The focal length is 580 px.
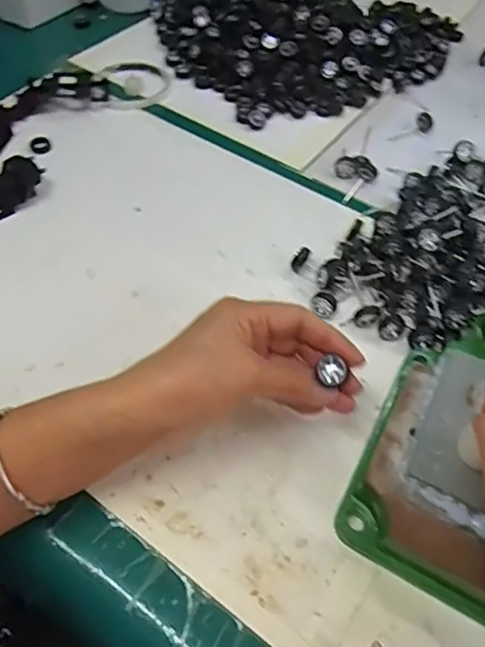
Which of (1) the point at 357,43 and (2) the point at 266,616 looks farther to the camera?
(1) the point at 357,43

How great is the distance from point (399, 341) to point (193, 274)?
0.170 meters

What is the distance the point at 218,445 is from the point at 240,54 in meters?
0.418

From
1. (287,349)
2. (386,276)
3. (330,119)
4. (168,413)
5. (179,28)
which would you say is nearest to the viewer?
(168,413)

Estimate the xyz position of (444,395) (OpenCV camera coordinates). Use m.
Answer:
(0.123, 0.044, 0.361)

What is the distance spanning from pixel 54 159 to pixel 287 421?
1.080 feet

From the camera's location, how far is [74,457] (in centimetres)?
30.5

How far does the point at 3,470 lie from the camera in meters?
0.301

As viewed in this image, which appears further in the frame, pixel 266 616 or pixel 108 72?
pixel 108 72

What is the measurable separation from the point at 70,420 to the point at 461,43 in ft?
2.153

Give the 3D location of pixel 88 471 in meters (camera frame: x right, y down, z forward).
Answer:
(-0.083, 0.079, 0.315)

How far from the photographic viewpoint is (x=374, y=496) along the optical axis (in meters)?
0.327

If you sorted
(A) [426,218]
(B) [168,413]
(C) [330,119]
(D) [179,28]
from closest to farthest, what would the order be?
(B) [168,413] < (A) [426,218] < (C) [330,119] < (D) [179,28]

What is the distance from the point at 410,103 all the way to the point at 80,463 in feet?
1.677

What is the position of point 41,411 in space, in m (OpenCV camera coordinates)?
(-0.106, 0.046, 0.305)

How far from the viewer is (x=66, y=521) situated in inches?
13.53

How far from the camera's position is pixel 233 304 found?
34.4 centimetres

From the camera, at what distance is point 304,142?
565 millimetres

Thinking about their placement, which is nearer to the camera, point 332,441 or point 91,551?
point 91,551

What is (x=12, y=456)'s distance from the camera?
29.6 centimetres

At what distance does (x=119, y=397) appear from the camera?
0.305m

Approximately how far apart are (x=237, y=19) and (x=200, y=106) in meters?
0.109

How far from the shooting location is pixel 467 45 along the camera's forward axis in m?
0.685
